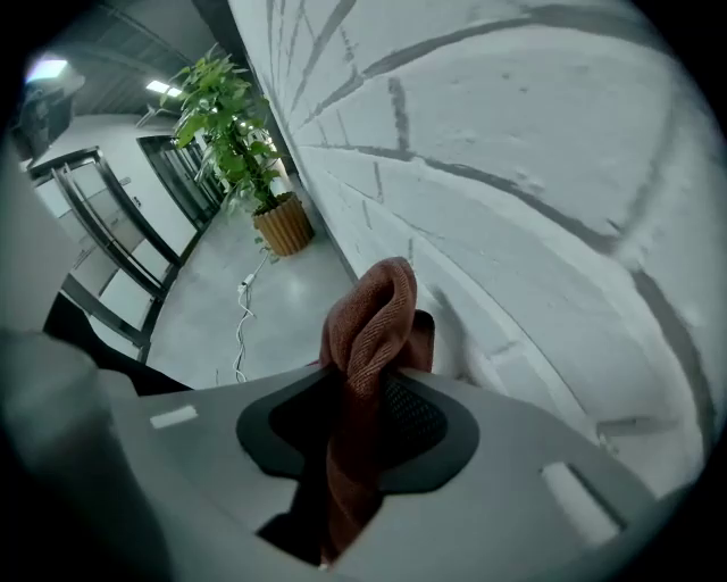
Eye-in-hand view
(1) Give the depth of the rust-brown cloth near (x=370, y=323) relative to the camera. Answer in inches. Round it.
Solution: 4 inches
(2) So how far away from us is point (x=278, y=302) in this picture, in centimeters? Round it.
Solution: 100 centimeters
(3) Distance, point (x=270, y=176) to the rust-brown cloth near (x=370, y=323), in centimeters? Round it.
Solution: 130 centimeters
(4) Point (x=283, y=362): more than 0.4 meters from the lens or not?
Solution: yes
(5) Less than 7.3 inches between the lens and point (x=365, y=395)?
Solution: yes
